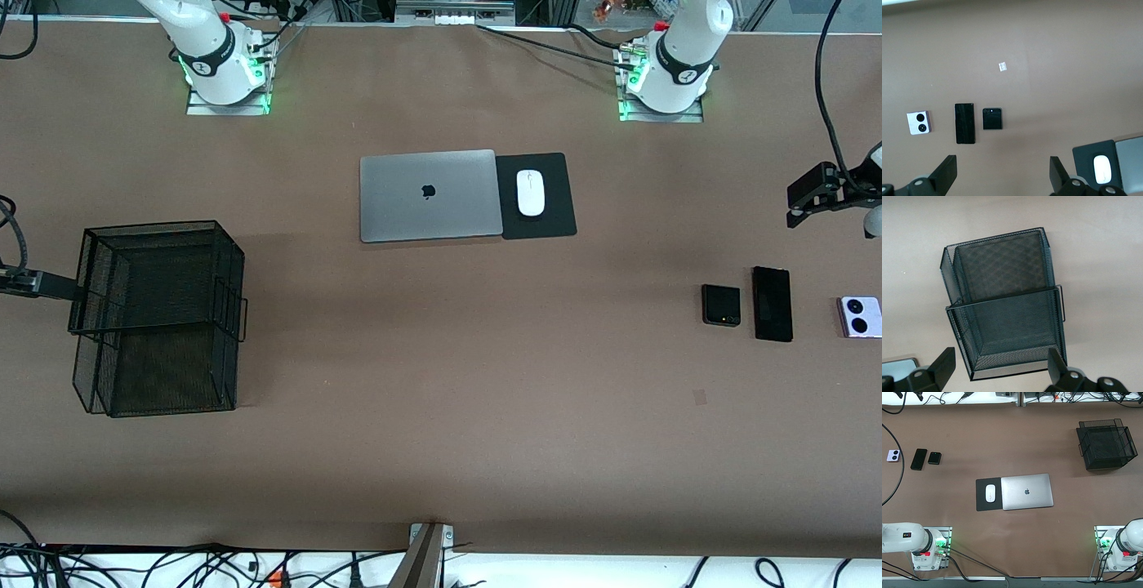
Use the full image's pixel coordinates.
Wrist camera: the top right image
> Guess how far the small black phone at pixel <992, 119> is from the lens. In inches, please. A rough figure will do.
24 inches
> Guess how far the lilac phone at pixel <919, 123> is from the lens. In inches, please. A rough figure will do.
24 inches
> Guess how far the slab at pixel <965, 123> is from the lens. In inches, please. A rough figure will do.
24 inches
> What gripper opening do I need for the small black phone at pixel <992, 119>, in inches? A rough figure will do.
3 inches
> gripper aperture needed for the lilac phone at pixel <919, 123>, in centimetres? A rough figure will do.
8 centimetres
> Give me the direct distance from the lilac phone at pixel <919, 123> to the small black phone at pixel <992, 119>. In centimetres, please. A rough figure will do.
28 centimetres
